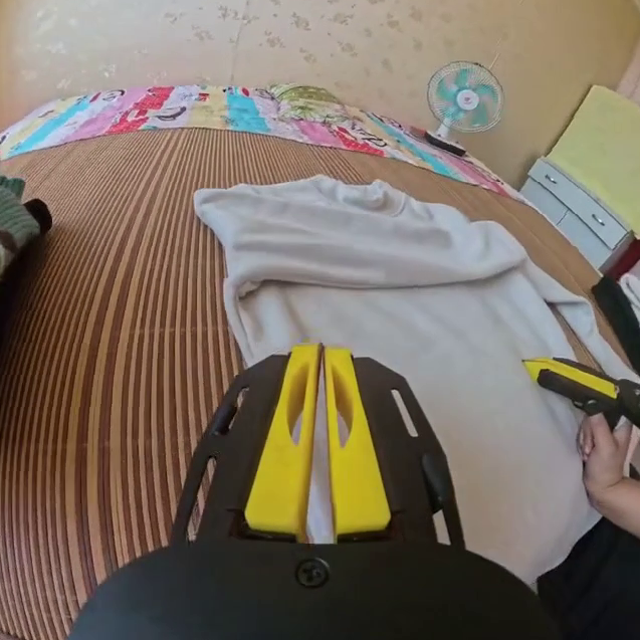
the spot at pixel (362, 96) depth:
1306 mm
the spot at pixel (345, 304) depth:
307 mm
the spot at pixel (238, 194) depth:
348 mm
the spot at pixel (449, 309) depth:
349 mm
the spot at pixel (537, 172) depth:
1751 mm
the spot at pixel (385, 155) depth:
829 mm
